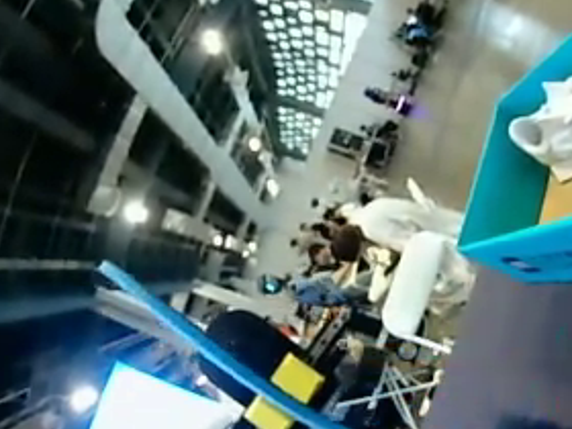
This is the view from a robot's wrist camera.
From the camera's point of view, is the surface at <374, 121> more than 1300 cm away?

No

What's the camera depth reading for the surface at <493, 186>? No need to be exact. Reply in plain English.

The camera is separated from the surface at <493, 186> by 67 cm.

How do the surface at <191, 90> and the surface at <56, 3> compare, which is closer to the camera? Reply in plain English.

Looking at the surface at <191, 90> and the surface at <56, 3>, the camera sits closer to the surface at <56, 3>.

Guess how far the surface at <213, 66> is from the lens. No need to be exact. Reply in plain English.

In camera coordinates, the surface at <213, 66> has a depth of 787 cm.

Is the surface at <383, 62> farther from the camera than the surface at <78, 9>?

Yes

